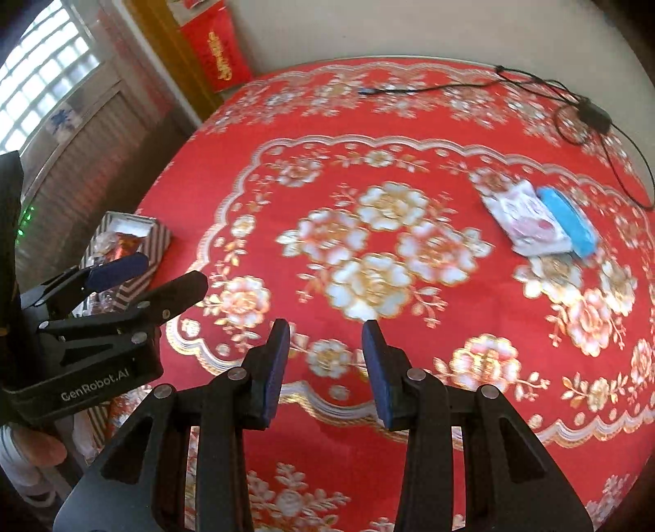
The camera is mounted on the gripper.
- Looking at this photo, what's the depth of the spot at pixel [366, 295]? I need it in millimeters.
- The camera is 181 millimeters from the spot at pixel [366, 295].
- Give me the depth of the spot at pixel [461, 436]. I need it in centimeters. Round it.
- 12 centimeters or so.
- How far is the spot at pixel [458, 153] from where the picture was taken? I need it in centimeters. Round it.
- About 22 centimeters.
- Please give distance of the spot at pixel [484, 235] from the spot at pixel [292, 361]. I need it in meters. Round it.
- roughly 0.18 meters
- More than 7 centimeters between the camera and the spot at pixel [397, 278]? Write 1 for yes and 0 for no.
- 1
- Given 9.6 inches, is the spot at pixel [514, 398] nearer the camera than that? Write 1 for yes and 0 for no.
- 1
